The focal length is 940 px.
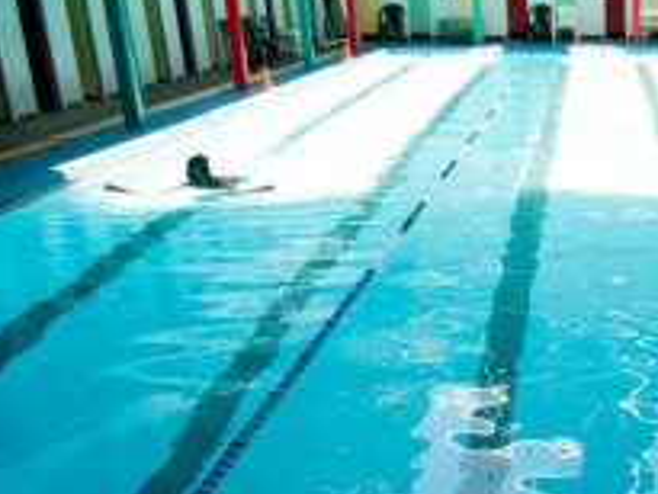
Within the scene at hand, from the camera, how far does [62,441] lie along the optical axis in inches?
178

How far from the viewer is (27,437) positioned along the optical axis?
4599 millimetres

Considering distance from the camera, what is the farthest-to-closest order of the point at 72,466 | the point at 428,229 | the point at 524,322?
the point at 428,229
the point at 524,322
the point at 72,466

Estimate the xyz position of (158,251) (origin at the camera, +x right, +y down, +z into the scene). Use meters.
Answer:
(-1.17, 0.04, 7.27)

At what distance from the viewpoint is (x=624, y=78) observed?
615 inches

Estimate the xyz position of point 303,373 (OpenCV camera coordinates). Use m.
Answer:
(-0.10, 0.66, 4.98)

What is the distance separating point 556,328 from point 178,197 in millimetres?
4585

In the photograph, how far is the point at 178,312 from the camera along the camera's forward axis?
19.7ft

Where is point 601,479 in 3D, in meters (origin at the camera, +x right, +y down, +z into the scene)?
(1.10, 0.94, 3.64)

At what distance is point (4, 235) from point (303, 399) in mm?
4045

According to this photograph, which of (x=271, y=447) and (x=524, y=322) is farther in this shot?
(x=524, y=322)

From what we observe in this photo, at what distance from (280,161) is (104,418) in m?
5.83

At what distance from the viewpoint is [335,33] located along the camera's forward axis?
83.8ft

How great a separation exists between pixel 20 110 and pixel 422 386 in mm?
9196

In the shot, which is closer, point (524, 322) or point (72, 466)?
point (72, 466)

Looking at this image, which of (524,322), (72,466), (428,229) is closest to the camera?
(72,466)

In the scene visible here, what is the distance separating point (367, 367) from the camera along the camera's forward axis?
16.3ft

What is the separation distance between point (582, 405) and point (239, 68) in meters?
11.5

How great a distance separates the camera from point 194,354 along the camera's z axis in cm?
537

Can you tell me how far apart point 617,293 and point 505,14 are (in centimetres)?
1978

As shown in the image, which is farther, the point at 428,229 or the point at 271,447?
the point at 428,229

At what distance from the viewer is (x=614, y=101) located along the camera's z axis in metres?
13.2

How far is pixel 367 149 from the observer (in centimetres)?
1069
